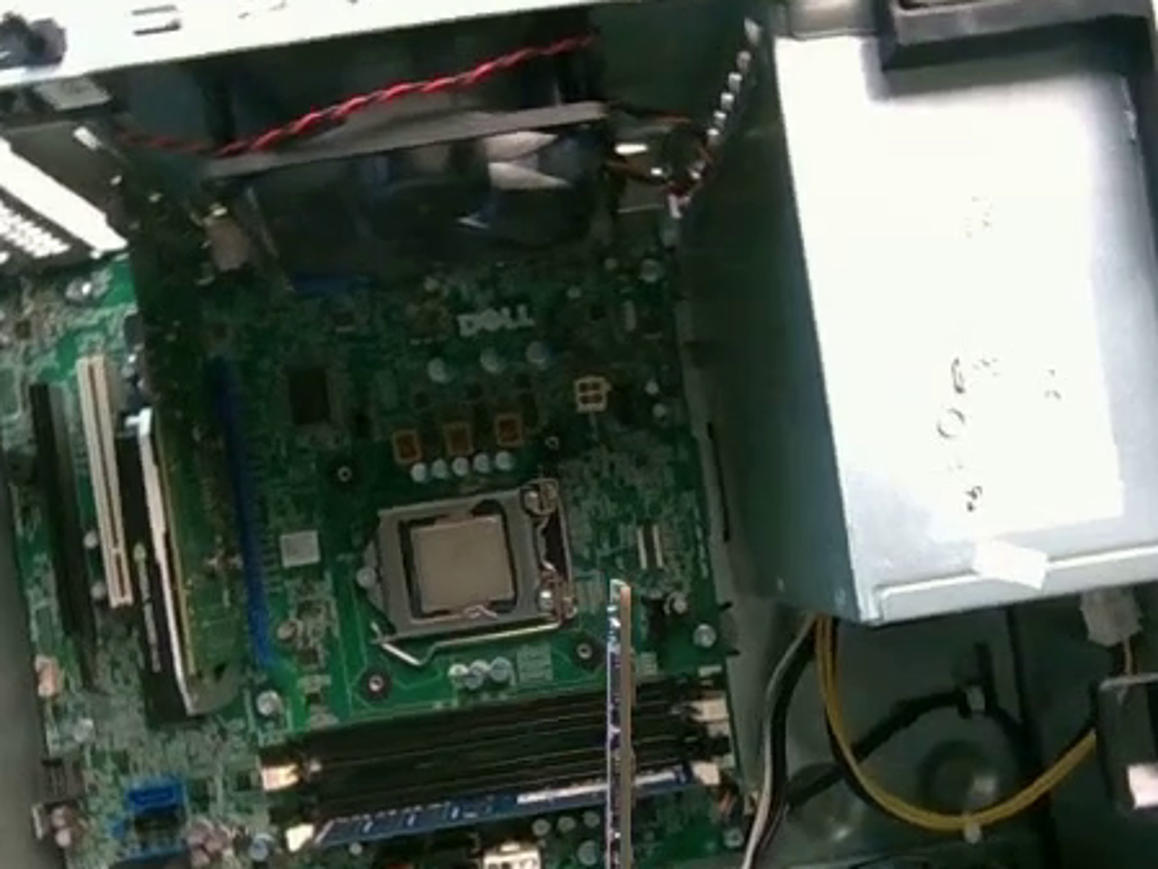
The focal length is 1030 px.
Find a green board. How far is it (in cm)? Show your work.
Location: (469, 384)
Endpoints: (29, 613), (704, 512)
Size in the image = sqrt((704 - 29)**2 + (613 - 512)**2) = 683 px
Actual size ~ 24.3 cm
Depth = focal length * actual size / size in the image = 1030 * 24.3 / 683 = 36.6 cm
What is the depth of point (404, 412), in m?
0.365
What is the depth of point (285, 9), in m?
0.208
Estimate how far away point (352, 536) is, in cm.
36.5
